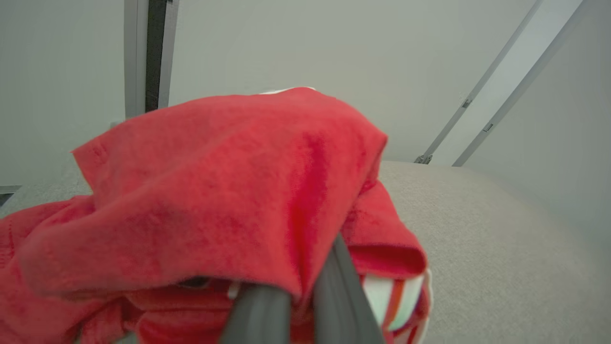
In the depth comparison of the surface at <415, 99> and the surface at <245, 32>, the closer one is the surface at <245, 32>.
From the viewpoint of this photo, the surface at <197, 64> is 44.9 centimetres away.
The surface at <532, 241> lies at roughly 36.8 centimetres from the camera.
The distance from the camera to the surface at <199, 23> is 40.7 centimetres.
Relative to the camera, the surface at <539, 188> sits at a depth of 69.0 centimetres.
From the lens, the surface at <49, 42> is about 32.9 centimetres away.
